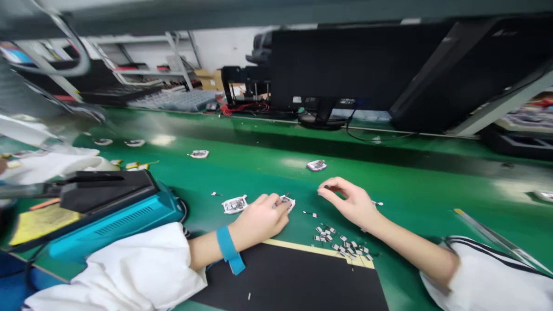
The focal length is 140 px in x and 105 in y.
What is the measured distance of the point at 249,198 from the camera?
0.31 metres

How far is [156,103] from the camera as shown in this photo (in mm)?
758

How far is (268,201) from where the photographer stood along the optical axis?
0.25 metres

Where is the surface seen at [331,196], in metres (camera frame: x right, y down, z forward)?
(0.088, 0.088, 0.240)

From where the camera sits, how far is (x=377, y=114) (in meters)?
0.68

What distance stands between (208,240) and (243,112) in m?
0.65

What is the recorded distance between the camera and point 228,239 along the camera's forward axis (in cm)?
20.0

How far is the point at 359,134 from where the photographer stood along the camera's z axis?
57.9 cm

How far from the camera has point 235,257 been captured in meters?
0.20

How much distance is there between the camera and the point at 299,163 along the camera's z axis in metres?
0.44

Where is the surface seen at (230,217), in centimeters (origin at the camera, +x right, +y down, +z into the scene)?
(-9.3, 16.5, 27.3)

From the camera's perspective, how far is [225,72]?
0.59 m

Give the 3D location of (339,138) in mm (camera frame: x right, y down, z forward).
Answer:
(239, -87, 584)
